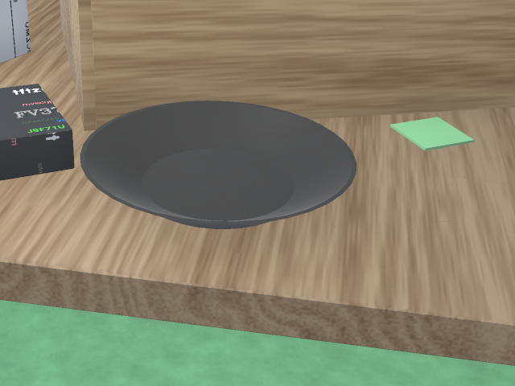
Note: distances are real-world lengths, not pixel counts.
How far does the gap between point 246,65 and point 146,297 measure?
227 mm

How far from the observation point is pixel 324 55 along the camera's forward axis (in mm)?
629

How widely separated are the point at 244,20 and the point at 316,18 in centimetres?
5.6

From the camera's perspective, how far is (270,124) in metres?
0.59

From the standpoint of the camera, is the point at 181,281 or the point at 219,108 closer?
the point at 181,281

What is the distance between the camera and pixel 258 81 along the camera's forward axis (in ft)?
2.05

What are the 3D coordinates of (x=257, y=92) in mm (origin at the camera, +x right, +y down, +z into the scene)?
(0, -77, 628)

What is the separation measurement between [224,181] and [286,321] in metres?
0.13

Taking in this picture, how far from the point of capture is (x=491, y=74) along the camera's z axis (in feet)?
2.22

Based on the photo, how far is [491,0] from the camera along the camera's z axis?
0.65 m

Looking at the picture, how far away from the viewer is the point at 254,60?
2.019 feet

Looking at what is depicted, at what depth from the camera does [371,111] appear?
664mm

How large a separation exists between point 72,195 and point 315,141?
168 millimetres

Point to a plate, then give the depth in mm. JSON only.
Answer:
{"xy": [218, 163], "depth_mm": 566}

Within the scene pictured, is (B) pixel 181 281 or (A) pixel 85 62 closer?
(B) pixel 181 281

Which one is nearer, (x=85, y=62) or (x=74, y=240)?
(x=74, y=240)

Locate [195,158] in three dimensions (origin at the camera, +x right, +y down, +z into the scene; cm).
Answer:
(-4.3, -2.4, 57.1)

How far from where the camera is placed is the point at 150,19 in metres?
0.58
